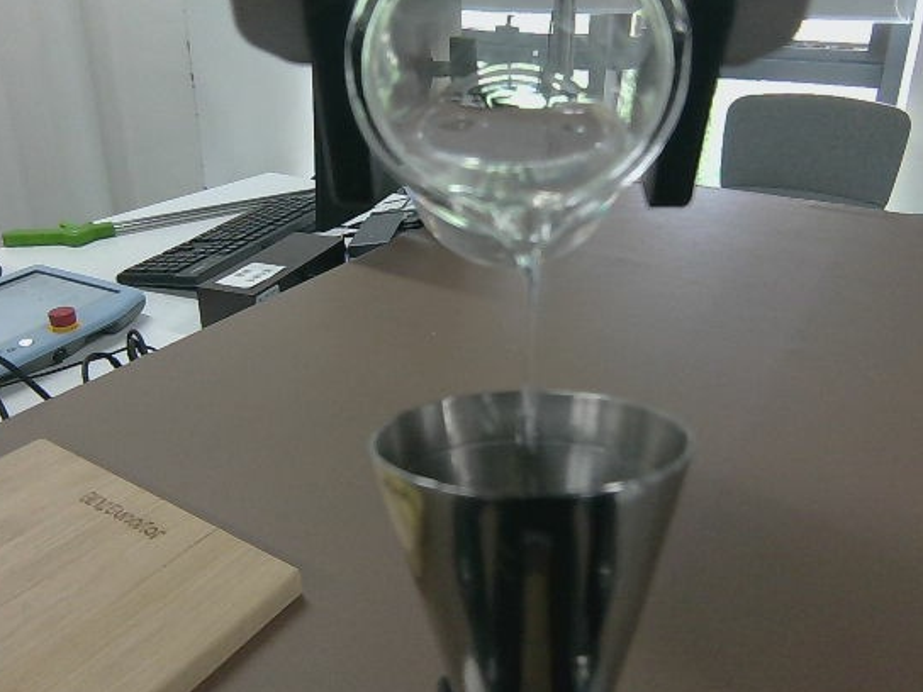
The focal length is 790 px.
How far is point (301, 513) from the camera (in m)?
0.491
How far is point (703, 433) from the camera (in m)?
0.581
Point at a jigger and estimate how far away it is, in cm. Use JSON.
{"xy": [530, 499], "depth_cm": 9.8}
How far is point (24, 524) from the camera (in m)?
0.452
